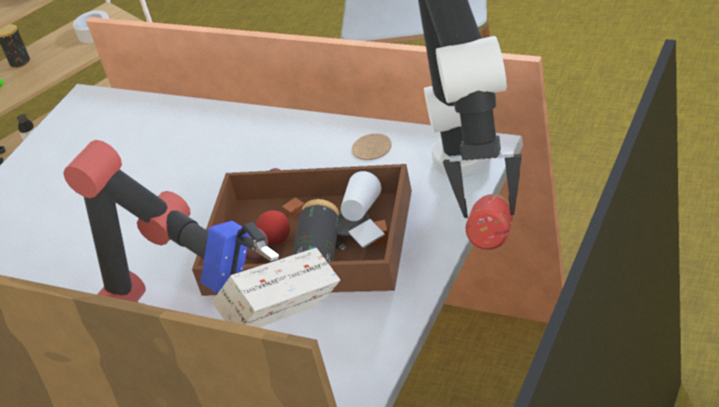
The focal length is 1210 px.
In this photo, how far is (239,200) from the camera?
8.720 ft

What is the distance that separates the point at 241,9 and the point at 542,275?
213.4cm

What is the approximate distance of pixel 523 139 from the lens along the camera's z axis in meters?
2.83

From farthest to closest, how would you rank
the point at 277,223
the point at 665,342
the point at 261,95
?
the point at 261,95 → the point at 665,342 → the point at 277,223

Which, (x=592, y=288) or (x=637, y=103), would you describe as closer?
(x=592, y=288)

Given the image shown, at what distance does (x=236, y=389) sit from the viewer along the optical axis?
198.4cm

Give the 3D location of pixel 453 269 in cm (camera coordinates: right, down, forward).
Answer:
(18.4, 12.9, 237.6)

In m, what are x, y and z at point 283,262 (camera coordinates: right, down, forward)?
(-0.130, 0.101, 2.076)

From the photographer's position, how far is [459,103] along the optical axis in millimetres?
2109

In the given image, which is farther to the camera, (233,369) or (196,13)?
(196,13)

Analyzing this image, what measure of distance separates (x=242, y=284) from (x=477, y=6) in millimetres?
1855

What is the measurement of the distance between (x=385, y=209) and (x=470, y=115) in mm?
485

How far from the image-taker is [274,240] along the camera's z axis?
8.174 feet

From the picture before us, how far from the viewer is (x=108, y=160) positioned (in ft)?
6.84

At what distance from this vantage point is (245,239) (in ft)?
6.90

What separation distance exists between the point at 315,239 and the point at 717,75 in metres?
2.02

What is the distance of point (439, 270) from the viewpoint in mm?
2379
